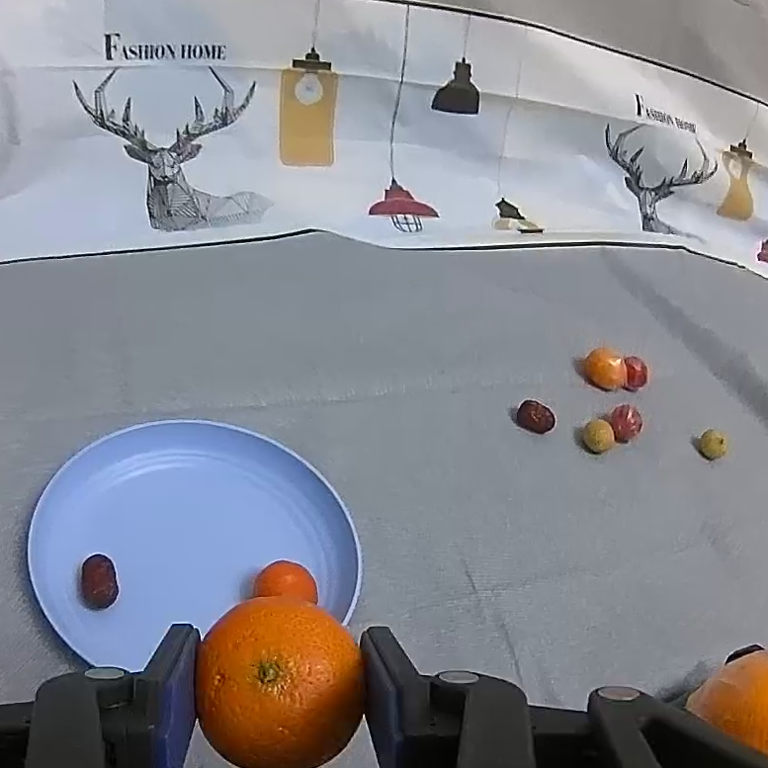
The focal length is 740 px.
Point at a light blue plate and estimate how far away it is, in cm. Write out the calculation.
Position in the image: (194, 507)
Edge pixels: (29, 573), (340, 501)
Size in the image = sqrt((340 - 29)**2 + (573 - 501)**2) = 319 px
Physical size ~ 19.4 cm
Distance = focal length * physical size / size in the image = 740 * 19.4 / 319 = 45.0 cm
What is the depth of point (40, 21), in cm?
58.5
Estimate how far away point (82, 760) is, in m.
0.08
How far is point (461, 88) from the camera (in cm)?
70.8
